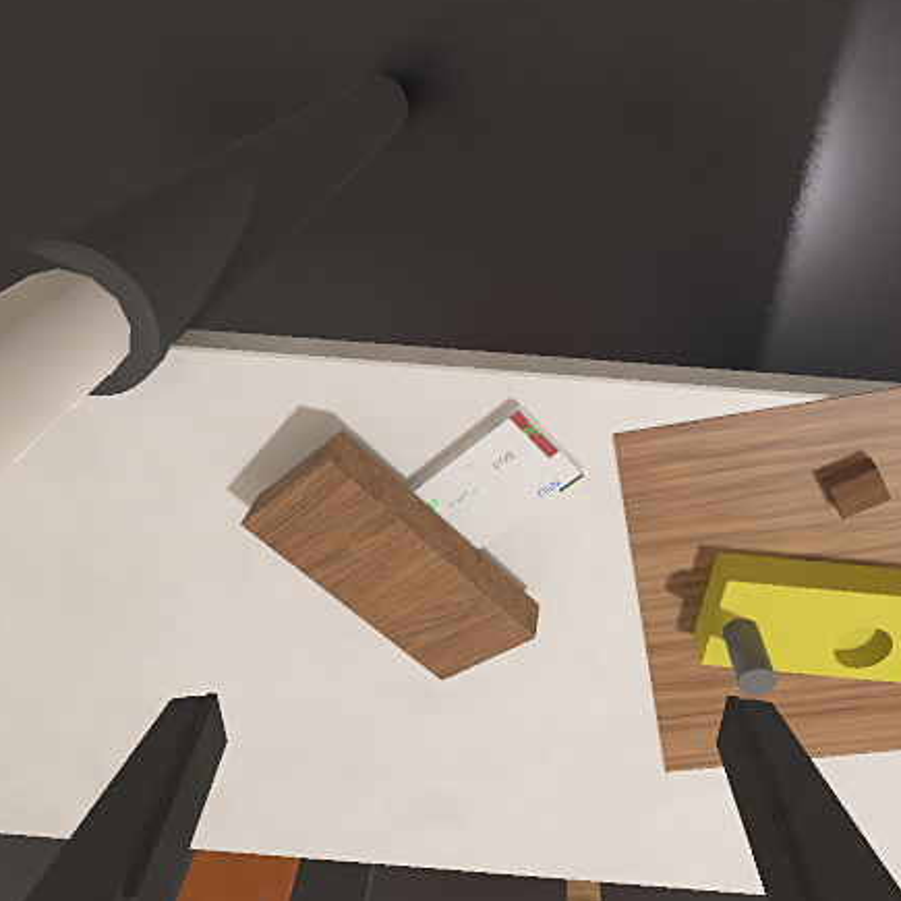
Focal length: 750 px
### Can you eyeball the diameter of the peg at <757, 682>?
around 2 cm

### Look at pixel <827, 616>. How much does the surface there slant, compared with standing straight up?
around 90 degrees

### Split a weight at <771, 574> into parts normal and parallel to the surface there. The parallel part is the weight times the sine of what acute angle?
around 88 degrees

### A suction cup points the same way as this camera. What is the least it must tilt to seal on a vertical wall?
around 58 degrees

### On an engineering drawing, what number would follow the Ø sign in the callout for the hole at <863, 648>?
around 4 cm

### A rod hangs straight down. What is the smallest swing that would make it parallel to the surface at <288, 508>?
around 81 degrees

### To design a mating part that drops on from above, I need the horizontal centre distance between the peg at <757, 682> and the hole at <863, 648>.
around 8 cm

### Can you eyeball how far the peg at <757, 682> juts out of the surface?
around 4 cm

